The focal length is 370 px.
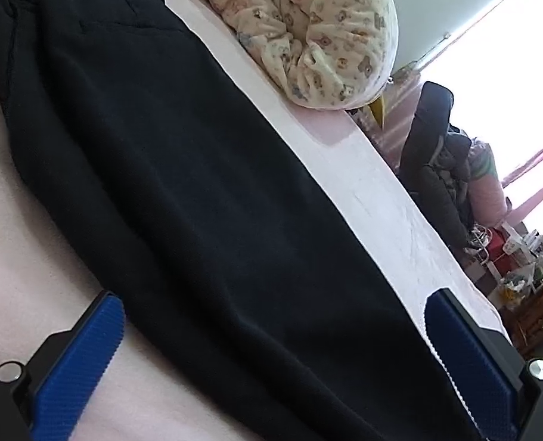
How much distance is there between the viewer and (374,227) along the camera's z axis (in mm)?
590

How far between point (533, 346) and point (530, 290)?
0.428 meters

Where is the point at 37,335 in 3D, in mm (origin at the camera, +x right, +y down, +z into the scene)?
(-81, 42, 104)

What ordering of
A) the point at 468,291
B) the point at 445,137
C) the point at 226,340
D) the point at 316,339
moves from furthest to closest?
the point at 445,137 > the point at 468,291 > the point at 316,339 > the point at 226,340

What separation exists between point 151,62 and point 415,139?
1.727m

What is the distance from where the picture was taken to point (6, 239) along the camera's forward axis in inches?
4.46

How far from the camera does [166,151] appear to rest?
19.9 centimetres

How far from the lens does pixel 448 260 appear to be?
1.075 metres

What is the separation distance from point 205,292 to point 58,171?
8.2cm

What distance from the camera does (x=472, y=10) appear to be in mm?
1893

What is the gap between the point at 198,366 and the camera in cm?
14.4

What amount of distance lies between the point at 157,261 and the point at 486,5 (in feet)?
8.853

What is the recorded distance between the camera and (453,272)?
1.022 meters

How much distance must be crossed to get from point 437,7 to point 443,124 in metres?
1.116

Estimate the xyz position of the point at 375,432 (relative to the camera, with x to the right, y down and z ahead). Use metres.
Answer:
(0.052, 0.109, 0.158)

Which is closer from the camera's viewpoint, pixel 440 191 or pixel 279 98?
pixel 279 98

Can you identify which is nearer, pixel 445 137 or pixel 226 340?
pixel 226 340

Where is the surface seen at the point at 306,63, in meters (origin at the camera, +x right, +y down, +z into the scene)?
(0.061, -0.277, 0.604)

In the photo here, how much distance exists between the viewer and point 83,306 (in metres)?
0.127

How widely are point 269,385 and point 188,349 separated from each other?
41mm

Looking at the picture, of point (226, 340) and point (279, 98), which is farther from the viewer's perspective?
point (279, 98)

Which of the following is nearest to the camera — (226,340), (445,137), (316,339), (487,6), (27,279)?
(27,279)

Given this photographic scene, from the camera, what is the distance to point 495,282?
197.9 cm
